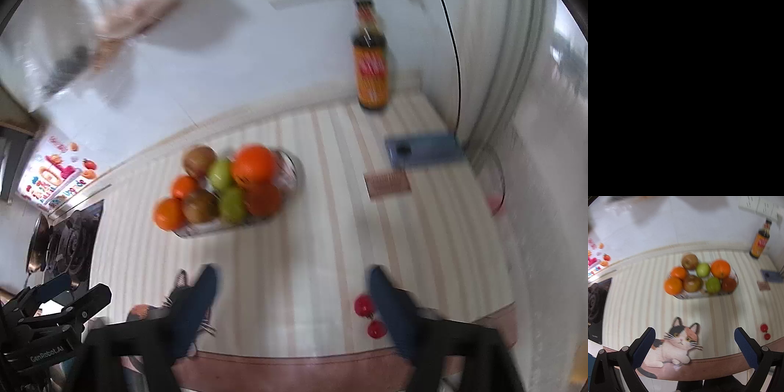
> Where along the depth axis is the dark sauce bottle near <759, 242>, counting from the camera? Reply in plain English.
Looking through the camera, the dark sauce bottle near <759, 242> is about 317 mm away.
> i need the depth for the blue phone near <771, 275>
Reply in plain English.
From where the picture was taken, the blue phone near <771, 275> is about 351 mm away.
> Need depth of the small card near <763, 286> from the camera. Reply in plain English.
The small card near <763, 286> sits 340 mm from the camera.
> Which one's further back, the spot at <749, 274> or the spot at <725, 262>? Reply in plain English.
Between the spot at <749, 274> and the spot at <725, 262>, the more distant from the lens is the spot at <749, 274>.
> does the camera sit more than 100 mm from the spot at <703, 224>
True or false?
True
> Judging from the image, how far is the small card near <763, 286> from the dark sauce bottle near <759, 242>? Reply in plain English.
Measured point to point, the small card near <763, 286> and the dark sauce bottle near <759, 242> are 215 mm apart.
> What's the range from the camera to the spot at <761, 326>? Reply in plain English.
The distance between the camera and the spot at <761, 326> comes out to 263 mm.
